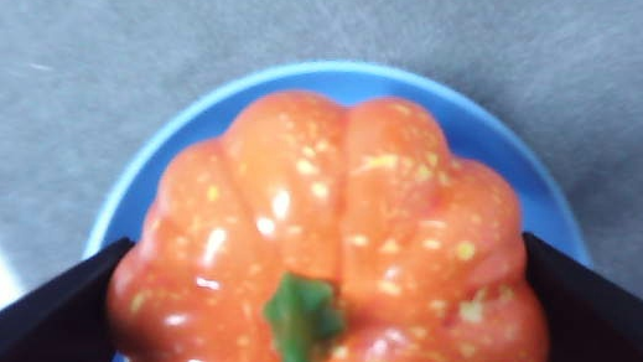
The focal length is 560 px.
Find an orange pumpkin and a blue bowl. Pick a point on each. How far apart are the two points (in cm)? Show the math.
Orange pumpkin: at (345, 211), depth ≈ 9.0 cm
Blue bowl: at (477, 134), depth ≈ 15.5 cm
Difference across the image ≈ 4.0 cm
Depth difference = 15.5 - 9.0 = 6.5 cm
Total distance = √(difference across the image² + depth difference²) = √(4.0² + 6.5²) = 7.6 cm
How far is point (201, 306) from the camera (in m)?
0.091
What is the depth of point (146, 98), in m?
0.215
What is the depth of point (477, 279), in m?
0.090
